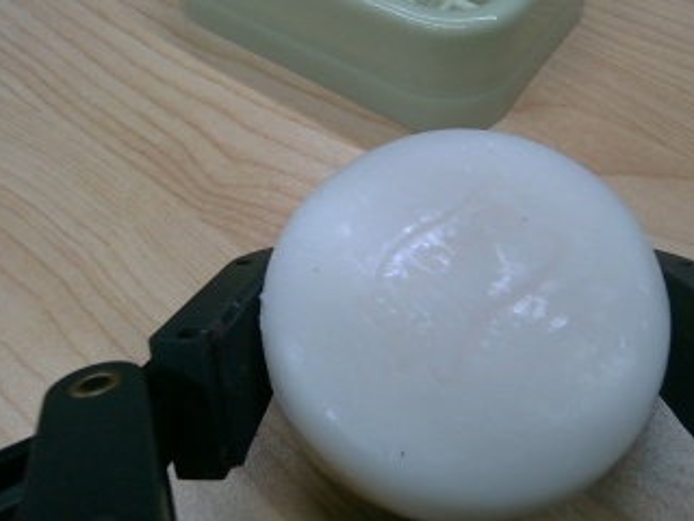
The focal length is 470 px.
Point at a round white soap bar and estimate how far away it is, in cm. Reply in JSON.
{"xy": [465, 298], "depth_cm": 7.1}
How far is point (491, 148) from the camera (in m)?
0.08
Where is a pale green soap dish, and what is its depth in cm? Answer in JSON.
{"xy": [437, 59], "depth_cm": 11.0}
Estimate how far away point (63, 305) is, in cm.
10.9
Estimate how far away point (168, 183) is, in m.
0.12
